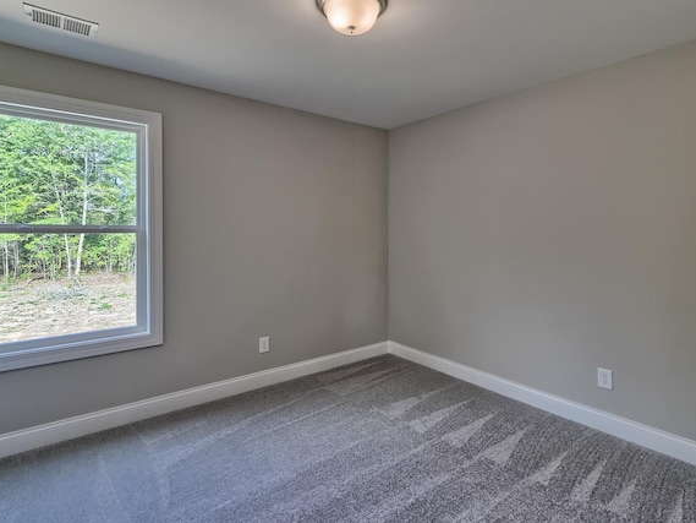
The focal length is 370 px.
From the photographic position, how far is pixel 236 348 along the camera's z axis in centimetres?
308

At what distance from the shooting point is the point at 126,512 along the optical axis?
1779mm

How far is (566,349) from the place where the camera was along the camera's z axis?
2.65 metres

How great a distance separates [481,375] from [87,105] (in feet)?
11.8

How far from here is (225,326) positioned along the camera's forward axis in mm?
3024

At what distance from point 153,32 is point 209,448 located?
2471mm

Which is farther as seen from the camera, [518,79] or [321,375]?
[321,375]

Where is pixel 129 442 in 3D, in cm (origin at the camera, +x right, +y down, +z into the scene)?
(-140, 116, 237)

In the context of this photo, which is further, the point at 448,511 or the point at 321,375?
the point at 321,375

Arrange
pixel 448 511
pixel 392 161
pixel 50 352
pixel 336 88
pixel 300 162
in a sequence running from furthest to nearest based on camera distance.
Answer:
1. pixel 392 161
2. pixel 300 162
3. pixel 336 88
4. pixel 50 352
5. pixel 448 511

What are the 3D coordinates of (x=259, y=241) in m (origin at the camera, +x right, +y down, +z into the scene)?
(-0.76, -0.17, 3.18)

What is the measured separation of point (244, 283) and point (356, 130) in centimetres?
193

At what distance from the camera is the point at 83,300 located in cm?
253

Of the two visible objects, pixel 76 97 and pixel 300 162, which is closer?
pixel 76 97

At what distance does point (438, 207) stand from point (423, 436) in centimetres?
205

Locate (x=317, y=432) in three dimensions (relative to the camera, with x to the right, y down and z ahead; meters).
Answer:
(-0.20, 1.16, 2.48)

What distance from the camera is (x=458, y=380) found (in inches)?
131

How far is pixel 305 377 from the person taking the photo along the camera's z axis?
135 inches

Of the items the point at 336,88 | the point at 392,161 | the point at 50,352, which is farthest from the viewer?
the point at 392,161

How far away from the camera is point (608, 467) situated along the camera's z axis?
208 centimetres

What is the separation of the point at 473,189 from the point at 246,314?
2248 mm

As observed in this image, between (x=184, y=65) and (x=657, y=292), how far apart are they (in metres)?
3.36

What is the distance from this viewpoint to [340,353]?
12.3 feet
